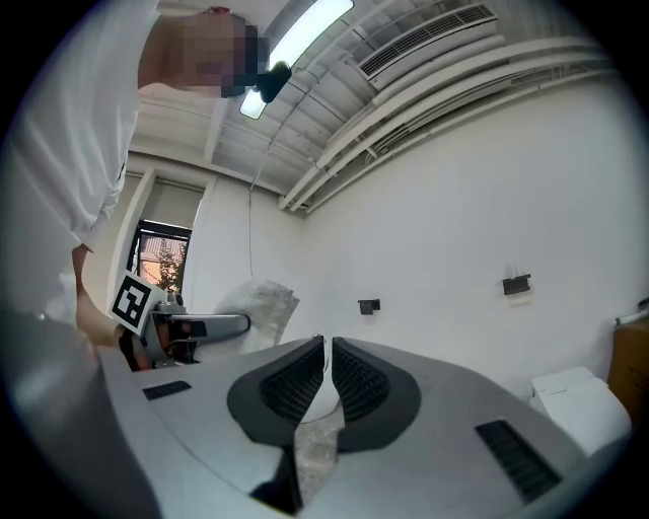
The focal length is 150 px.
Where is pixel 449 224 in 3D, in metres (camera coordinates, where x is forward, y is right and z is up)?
(1.014, 0.982, 0.282)

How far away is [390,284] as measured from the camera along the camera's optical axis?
1340 millimetres

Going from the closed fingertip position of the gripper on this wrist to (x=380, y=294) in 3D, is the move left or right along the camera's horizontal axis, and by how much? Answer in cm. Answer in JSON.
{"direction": "right", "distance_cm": 52.2}

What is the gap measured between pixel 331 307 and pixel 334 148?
6.104 ft

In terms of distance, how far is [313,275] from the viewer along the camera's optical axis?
225.1cm

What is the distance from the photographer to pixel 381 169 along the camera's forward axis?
1595mm

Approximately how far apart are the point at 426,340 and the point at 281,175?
2.777 meters

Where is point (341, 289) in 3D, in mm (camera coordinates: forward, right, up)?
(1796, 169, -356)

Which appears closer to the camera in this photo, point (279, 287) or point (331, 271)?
point (279, 287)

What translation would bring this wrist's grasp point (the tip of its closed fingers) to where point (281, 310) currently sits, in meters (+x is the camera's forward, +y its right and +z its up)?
(0.120, -0.065, -0.027)

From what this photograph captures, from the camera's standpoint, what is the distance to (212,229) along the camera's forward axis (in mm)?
1673

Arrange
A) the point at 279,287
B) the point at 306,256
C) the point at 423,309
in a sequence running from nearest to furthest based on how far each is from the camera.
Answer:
the point at 279,287, the point at 423,309, the point at 306,256

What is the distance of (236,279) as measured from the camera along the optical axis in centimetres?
174.5

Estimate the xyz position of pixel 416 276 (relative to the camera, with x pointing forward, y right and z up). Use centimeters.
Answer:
(117.5, 75.0, -14.0)

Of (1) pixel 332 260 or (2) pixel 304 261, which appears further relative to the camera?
(2) pixel 304 261

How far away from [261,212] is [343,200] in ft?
4.129

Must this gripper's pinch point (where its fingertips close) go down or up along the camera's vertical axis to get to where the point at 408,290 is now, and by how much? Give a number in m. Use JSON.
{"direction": "down", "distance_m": 0.212}

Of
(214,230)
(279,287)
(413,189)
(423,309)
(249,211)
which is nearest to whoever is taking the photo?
(279,287)

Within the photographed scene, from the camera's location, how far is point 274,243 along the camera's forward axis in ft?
7.268

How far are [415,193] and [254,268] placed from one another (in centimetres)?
207.4

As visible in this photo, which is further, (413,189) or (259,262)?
(259,262)

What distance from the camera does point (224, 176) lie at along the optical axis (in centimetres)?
189.6

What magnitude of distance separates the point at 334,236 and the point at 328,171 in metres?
0.842

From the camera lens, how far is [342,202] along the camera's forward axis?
2.034 meters

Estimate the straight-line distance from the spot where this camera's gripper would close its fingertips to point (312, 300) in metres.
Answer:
2.150

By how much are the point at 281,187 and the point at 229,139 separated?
1035mm

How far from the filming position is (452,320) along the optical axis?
0.893m
